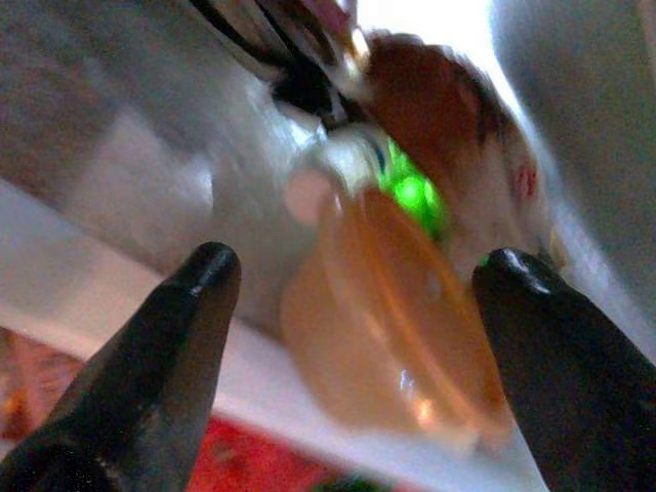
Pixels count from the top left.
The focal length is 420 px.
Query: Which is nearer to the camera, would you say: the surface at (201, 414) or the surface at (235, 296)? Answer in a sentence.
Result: The surface at (201, 414) is the nearer one.
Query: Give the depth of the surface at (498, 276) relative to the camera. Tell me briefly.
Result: Depth: 9.2 cm.
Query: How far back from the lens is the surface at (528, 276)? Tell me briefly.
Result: Estimated at 8.5 cm.
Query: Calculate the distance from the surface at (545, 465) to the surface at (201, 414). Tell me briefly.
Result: Somewhere around 6.3 cm.
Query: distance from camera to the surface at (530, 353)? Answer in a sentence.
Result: It's about 7.8 cm away.
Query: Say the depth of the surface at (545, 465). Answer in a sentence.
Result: Its depth is about 7.4 cm.
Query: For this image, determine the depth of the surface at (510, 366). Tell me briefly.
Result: 8.7 cm or so.
